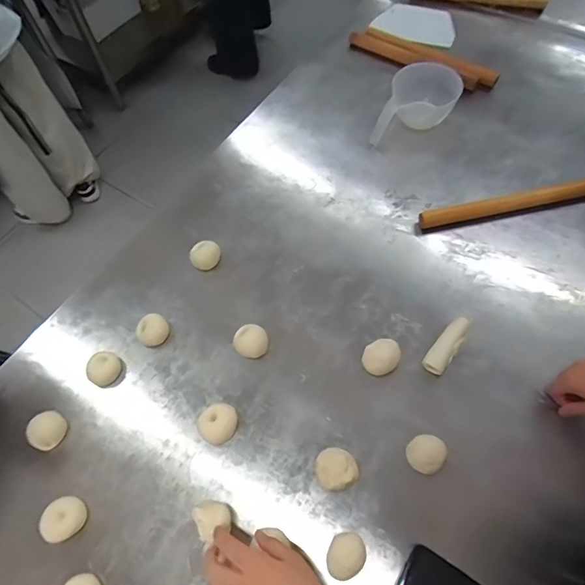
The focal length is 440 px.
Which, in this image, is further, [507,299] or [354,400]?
[507,299]

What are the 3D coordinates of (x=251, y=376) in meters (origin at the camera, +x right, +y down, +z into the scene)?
(-0.059, 0.121, 0.629)

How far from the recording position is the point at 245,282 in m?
0.704

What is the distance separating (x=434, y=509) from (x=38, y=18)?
2583 millimetres

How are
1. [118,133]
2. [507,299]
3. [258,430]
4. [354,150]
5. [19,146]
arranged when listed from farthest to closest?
[118,133], [19,146], [354,150], [507,299], [258,430]

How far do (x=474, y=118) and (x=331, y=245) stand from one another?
366mm

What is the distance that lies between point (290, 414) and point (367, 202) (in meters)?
0.384

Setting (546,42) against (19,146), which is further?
(19,146)

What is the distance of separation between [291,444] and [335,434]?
0.060 meters

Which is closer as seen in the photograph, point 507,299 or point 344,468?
point 344,468

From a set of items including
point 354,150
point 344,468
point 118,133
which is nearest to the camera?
point 344,468

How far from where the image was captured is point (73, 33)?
1913 millimetres

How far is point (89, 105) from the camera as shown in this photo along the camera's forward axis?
198.9cm

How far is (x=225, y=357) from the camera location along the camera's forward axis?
0.645 metres

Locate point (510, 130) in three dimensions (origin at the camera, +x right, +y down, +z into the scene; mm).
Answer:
(398, -296, 798)

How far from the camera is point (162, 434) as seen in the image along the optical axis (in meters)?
0.601

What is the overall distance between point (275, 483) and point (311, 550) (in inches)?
3.44

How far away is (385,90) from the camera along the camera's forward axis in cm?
82.8

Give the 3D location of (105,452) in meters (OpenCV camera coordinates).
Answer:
(-0.255, 0.218, 0.595)

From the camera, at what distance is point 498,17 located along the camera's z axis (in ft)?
3.222

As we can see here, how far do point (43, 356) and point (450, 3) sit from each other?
3.580 feet

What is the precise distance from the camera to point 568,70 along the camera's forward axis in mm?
866

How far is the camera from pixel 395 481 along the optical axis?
558 millimetres
